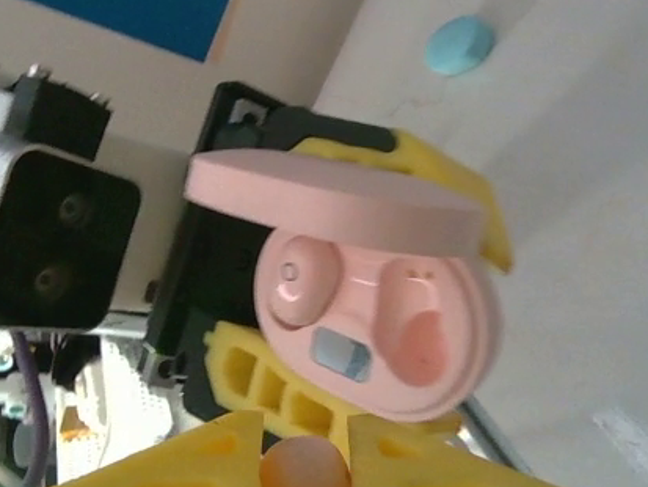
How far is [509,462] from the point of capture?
1.387ft

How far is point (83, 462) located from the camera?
96.7 centimetres

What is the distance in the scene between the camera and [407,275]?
124 millimetres

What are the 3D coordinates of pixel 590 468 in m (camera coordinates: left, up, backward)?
(-0.158, -0.134, -0.376)

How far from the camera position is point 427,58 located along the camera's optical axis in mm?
533

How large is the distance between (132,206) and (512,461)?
0.352 metres

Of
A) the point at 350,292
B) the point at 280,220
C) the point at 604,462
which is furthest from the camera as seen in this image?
the point at 604,462

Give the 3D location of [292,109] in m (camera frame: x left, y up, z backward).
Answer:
(0.008, 0.035, -0.160)

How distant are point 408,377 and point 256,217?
4.8 cm

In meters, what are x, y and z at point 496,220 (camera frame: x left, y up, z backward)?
(-0.040, 0.005, -0.145)

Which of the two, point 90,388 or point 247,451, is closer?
point 247,451

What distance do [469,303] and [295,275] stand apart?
3.8cm

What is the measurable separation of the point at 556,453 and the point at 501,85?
0.274m

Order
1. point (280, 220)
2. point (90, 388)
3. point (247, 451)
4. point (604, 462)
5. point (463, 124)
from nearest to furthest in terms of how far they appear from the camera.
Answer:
1. point (247, 451)
2. point (280, 220)
3. point (604, 462)
4. point (463, 124)
5. point (90, 388)

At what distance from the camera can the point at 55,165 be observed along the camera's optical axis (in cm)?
13.4

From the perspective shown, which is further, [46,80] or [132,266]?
[132,266]

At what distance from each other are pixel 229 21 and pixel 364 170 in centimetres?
63.3

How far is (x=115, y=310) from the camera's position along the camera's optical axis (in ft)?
0.605

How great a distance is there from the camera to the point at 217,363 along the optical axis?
0.157 metres

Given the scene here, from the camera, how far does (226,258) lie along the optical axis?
17.8 cm

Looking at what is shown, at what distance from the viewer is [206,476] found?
0.233ft

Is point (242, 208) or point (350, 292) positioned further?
point (350, 292)

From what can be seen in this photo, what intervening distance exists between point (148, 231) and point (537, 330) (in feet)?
1.041
